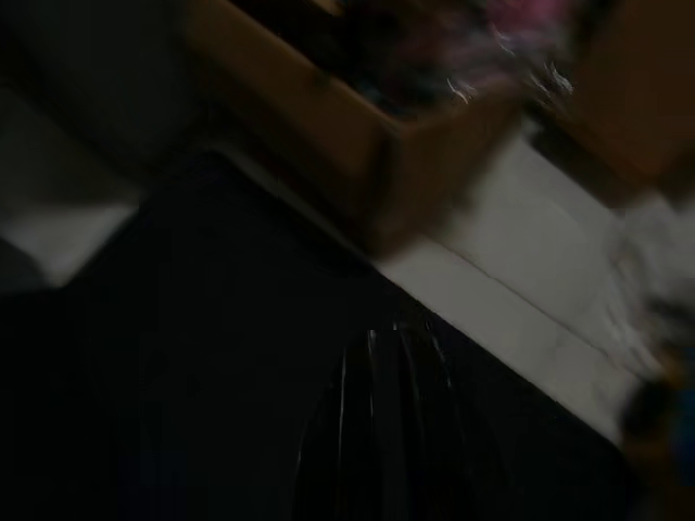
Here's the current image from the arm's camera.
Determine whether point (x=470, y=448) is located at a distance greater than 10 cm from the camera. No
